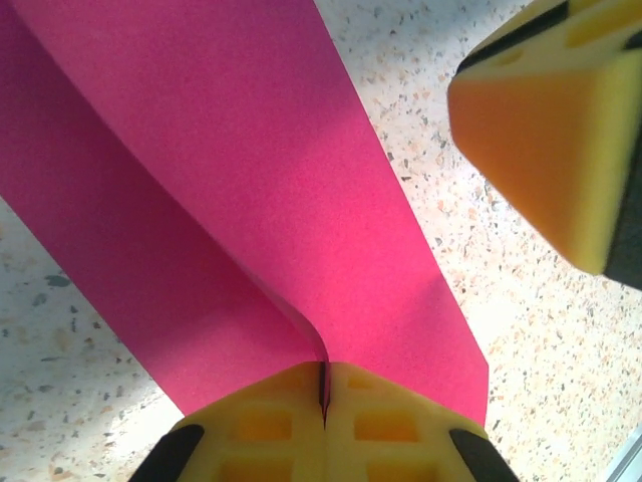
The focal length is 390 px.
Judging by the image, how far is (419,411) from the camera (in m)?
0.07

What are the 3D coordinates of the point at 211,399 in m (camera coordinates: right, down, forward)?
(-0.033, 0.048, 0.118)

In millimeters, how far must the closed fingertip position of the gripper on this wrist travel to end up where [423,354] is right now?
73

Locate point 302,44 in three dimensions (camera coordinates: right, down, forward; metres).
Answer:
(-0.006, -0.058, 0.116)

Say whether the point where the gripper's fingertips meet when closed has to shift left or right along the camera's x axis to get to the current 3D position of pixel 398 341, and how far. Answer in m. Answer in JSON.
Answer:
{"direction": "right", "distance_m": 0.028}

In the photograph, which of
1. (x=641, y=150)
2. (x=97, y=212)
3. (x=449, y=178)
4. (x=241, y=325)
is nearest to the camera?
(x=641, y=150)

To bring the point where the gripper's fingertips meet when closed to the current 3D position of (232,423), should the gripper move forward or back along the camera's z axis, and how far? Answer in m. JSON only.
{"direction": "back", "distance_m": 0.028}

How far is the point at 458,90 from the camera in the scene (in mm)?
73

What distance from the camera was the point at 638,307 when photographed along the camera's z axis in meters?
0.22

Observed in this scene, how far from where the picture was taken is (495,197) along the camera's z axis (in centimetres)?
16.0

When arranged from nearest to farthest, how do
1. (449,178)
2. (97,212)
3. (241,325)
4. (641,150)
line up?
(641,150) < (97,212) < (241,325) < (449,178)

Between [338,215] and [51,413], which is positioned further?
[338,215]

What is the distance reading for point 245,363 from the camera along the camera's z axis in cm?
12.1

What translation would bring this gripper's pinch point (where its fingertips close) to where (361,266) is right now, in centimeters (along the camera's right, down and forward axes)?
(1.3, -2.5, 4.3)

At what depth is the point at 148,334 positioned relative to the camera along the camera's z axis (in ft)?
0.35

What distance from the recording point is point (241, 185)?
0.11 meters

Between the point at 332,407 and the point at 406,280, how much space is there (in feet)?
0.27

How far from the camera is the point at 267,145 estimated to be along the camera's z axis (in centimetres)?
11.5

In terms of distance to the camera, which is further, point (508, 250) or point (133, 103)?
point (508, 250)

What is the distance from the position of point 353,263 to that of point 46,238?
3.48 inches

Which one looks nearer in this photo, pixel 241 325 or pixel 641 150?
pixel 641 150

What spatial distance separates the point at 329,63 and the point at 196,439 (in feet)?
0.35

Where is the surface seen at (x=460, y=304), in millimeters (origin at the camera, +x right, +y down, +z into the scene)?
(57, 26, 159)

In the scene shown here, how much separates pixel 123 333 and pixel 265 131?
0.07 m

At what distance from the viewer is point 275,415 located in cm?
7.0

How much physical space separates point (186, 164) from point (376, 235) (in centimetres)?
6.7

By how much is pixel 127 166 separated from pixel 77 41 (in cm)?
3.0
